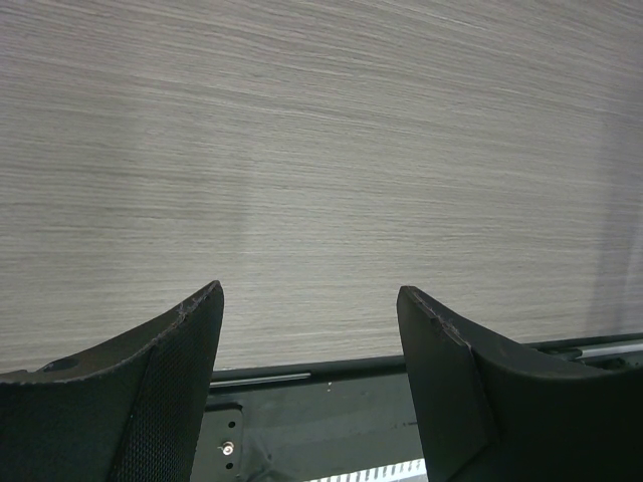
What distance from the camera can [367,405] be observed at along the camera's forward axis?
1.310 feet

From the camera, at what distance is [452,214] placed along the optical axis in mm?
403

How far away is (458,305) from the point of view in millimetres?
426

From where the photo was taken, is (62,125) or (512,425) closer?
(512,425)

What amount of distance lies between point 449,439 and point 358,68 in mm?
317

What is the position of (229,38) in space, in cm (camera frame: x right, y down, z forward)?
(-7.1, -15.6, 29.9)

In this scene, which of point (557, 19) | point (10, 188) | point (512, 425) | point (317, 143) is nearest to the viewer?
point (512, 425)

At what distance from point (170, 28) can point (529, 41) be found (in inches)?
13.87

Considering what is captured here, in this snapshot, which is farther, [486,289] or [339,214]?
[486,289]

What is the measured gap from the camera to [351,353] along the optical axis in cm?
38.5

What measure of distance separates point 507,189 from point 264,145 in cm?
27.0

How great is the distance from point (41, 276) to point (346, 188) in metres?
0.246

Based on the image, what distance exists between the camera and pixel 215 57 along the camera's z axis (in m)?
0.298

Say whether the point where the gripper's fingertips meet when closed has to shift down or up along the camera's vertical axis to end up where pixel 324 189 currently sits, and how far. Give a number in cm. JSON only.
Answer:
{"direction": "up", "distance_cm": 6.6}

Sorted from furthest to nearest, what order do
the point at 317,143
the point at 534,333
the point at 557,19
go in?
the point at 534,333 > the point at 557,19 > the point at 317,143

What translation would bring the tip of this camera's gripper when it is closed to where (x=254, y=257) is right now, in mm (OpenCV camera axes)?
(-54, -6, 185)

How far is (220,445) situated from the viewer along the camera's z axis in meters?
0.345

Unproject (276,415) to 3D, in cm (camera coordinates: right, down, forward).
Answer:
(-4.2, 15.9, 36.3)

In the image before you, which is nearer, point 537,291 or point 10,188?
point 10,188

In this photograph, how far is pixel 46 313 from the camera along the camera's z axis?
0.930ft

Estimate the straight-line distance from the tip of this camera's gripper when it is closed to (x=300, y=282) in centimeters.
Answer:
20.6

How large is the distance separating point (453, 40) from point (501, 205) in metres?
0.175

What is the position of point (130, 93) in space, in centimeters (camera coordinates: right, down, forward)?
(-13.8, -10.7, 28.1)

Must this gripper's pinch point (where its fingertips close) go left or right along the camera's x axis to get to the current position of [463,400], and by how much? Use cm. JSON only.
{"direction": "right", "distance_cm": 3.4}

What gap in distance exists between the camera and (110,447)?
0.066 metres

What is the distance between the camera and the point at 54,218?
276 millimetres
